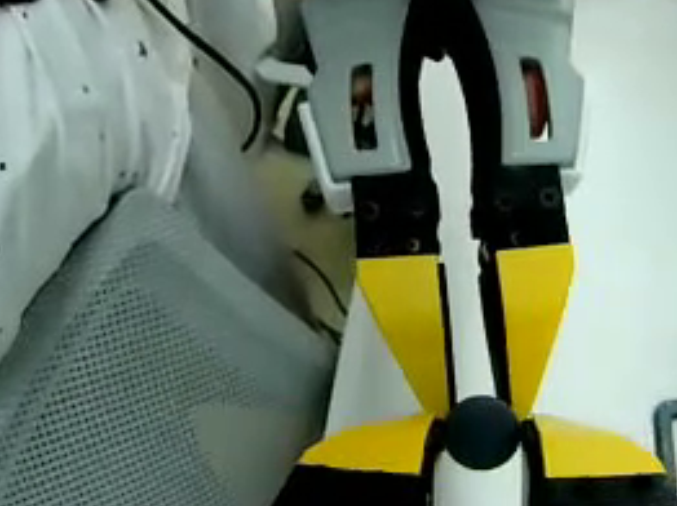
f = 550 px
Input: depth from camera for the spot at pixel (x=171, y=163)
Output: 27.9 centimetres.
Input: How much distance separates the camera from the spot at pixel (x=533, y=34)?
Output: 14.3 centimetres.
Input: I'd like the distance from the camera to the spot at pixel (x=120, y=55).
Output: 22.8 centimetres.
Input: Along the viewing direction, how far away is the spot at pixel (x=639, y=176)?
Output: 36.5 centimetres.
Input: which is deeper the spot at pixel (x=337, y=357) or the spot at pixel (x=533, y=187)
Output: The spot at pixel (x=337, y=357).
